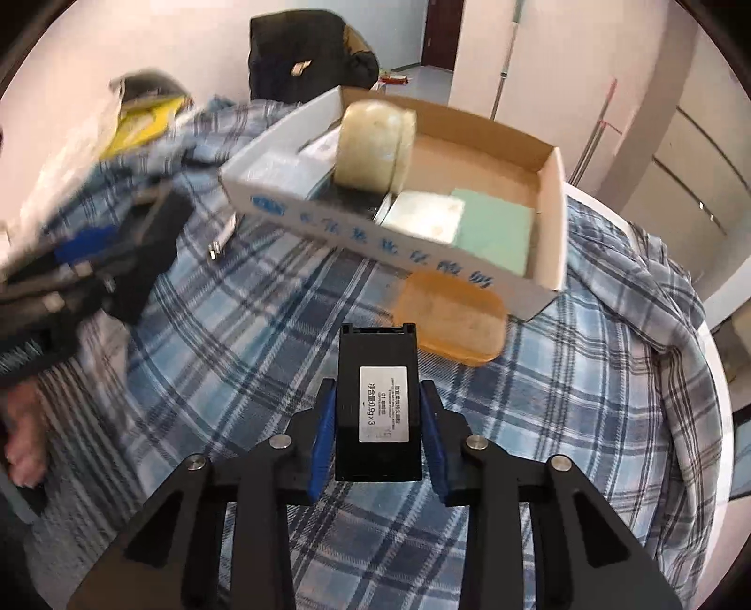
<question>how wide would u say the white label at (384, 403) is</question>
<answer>2.0cm</answer>
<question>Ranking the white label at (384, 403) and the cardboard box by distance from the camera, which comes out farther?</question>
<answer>the cardboard box</answer>
